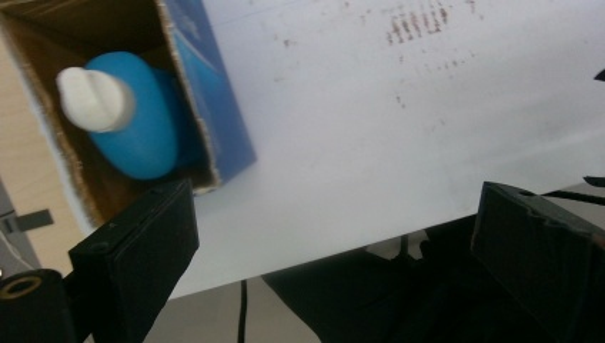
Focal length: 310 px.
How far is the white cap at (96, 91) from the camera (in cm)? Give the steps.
Physical size ≈ 3.3 cm
Edge pixels: (96, 70), (96, 132)
Size in pixels = 132 − 70 = 62 px
Distance from the camera = focal length × physical size ÷ size in pixels = 310 × 3.3 ÷ 62 = 16.5 cm
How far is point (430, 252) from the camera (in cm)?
53.2
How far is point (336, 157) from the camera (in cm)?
37.0
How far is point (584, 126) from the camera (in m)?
0.372
